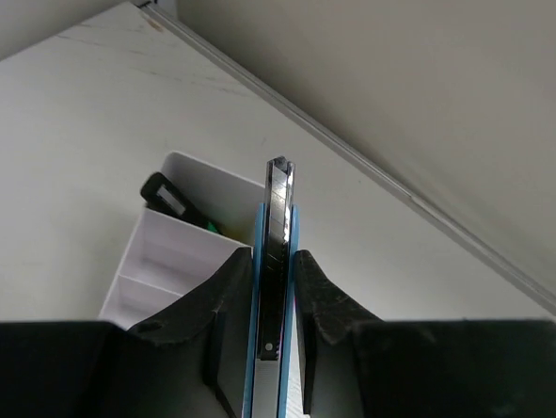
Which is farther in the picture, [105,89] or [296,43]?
[296,43]

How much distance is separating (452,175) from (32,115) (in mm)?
550

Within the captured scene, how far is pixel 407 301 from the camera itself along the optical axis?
0.47m

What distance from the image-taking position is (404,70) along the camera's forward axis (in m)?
0.47

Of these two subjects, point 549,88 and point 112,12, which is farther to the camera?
point 112,12

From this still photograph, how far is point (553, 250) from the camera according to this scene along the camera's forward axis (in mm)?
524

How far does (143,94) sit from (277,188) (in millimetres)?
415

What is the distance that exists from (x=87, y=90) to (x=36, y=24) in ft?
0.36

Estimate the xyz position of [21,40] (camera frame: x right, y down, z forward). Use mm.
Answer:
(-319, -210, 466)

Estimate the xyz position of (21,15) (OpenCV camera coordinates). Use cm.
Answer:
(-30.8, -23.2, 45.2)

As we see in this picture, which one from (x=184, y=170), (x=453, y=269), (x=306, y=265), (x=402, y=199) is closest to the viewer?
(x=306, y=265)

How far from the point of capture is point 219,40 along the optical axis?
62.8 cm

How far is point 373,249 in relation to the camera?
493mm

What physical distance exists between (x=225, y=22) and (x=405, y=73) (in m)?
0.31

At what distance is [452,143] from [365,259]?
200mm

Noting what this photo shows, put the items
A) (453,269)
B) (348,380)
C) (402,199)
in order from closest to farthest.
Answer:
(348,380) < (453,269) < (402,199)

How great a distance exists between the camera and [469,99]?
17.41 inches

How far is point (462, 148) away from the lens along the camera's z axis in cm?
49.4

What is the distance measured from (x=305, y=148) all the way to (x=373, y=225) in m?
0.15

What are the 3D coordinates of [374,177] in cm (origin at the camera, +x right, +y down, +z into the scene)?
(14.9, -4.8, 56.5)

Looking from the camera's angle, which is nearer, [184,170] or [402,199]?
[184,170]

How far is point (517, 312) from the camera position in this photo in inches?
20.79

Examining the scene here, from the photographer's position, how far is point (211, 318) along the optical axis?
7.8 cm
